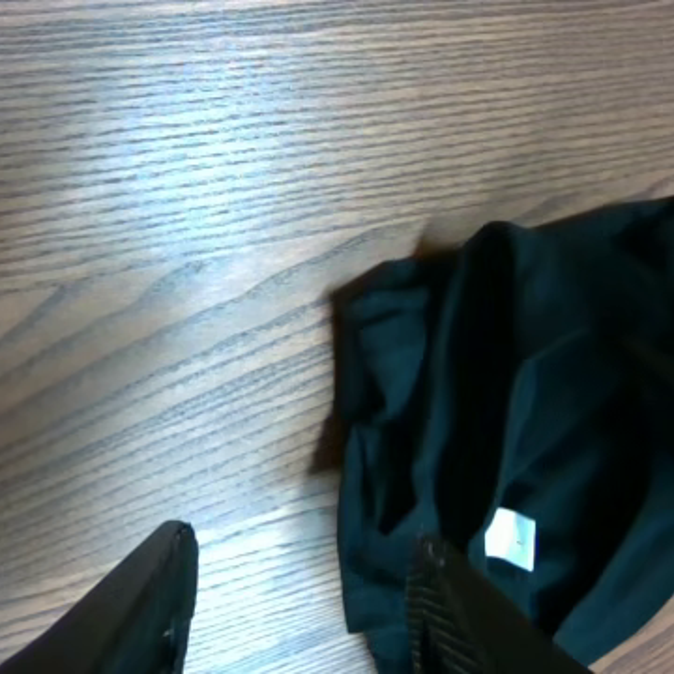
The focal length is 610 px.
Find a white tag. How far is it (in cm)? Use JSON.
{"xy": [513, 530], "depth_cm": 25.8}
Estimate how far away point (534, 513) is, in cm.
26.0
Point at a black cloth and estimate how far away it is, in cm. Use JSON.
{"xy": [500, 412], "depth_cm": 23.3}
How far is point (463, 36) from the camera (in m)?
0.263
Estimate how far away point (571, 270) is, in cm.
23.5
